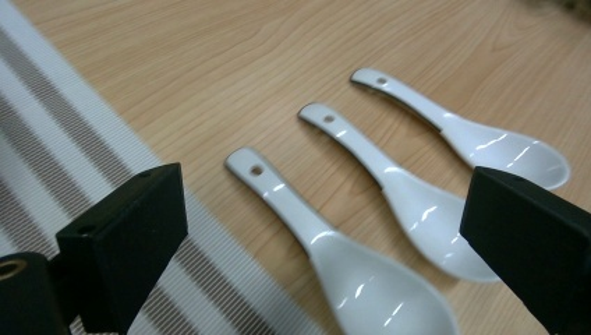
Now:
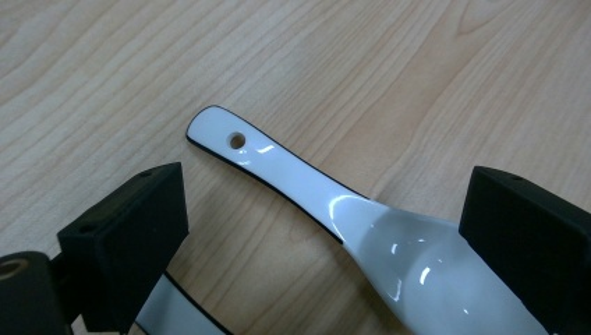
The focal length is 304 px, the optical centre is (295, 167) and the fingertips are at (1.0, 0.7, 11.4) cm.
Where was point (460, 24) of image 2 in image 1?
[494, 46]
